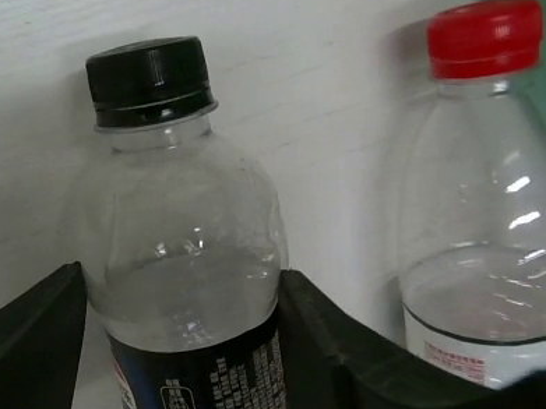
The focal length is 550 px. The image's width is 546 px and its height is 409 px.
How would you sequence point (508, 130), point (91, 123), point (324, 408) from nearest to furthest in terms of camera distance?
point (324, 408) → point (91, 123) → point (508, 130)

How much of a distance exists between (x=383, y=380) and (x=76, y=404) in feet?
0.463

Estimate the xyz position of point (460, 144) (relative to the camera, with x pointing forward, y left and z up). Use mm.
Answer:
(185, -59, 19)

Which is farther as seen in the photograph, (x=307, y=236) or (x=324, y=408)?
(x=307, y=236)

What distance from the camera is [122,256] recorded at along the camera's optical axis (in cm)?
12.9

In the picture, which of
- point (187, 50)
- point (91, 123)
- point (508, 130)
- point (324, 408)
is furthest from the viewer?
point (508, 130)

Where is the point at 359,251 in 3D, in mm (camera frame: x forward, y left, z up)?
(216, -32, -18)

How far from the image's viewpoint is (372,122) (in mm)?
201

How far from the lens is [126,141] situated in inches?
5.28

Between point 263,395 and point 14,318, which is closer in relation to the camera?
point 14,318

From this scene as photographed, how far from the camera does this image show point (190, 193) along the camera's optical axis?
13.1 centimetres

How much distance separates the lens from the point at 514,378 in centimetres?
19.0

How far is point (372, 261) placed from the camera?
22.0 cm

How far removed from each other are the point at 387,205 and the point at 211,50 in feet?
0.300

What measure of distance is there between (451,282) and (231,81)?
0.100 metres

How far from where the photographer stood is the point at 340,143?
0.648 feet

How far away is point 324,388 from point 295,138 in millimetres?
114

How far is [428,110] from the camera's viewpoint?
20.4 centimetres

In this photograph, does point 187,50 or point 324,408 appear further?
point 187,50

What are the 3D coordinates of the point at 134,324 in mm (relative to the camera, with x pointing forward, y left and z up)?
(131, 34, -30)

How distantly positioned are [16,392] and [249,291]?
62 millimetres

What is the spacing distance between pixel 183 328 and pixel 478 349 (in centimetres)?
10.9

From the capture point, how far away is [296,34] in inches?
7.02
